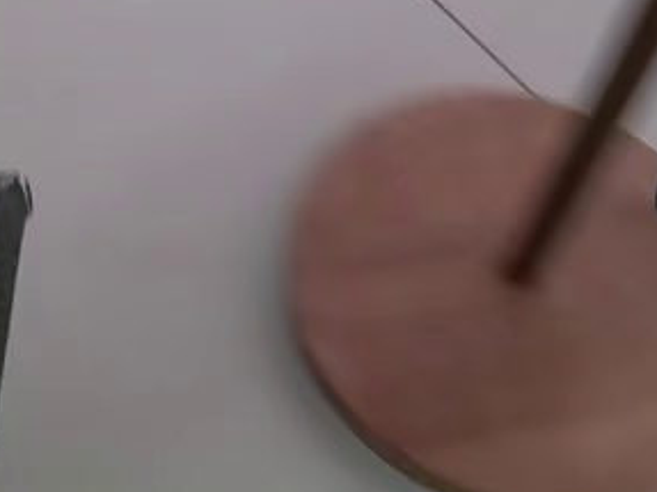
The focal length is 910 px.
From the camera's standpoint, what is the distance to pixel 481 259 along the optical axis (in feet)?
0.901

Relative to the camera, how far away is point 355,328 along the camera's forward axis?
0.258 m

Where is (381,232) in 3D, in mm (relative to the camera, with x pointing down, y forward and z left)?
(-5, 275, -15)

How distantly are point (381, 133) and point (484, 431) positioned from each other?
0.100 m

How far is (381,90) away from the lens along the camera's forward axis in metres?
0.319

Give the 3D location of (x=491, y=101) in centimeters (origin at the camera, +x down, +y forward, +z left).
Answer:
(-4.9, 31.0, -5.4)

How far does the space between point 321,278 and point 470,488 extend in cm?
6.8

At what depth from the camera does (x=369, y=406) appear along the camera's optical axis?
24.7 cm

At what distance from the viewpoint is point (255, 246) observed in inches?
10.96

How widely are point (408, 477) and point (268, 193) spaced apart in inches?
3.76

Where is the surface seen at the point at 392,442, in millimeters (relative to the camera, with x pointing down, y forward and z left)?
(50, 243, -16)

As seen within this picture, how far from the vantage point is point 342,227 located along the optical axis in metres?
0.274

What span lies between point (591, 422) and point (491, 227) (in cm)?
6.2

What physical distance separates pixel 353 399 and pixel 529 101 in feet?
0.415

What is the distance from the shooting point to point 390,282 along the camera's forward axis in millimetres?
267

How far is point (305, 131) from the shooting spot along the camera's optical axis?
0.998 ft

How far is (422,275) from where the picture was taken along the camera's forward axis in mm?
269
